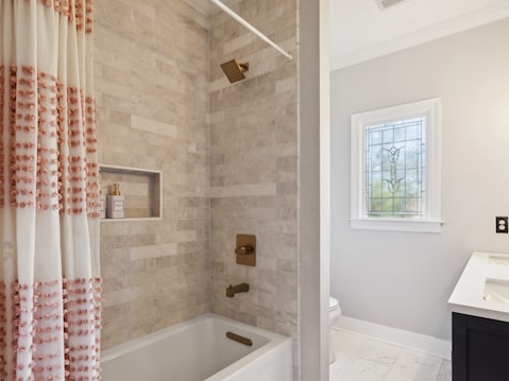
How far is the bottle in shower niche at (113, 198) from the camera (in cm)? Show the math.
Endpoints: (115, 182), (114, 219)
Actual span ≈ 19.0 cm
Span in the image = √((115 − 114)² + (219 − 182)²) = 37 px
Focal length ≈ 290 px
Depth = focal length × actual span / span in the image = 290 × 19.0 / 37 = 148.9 cm
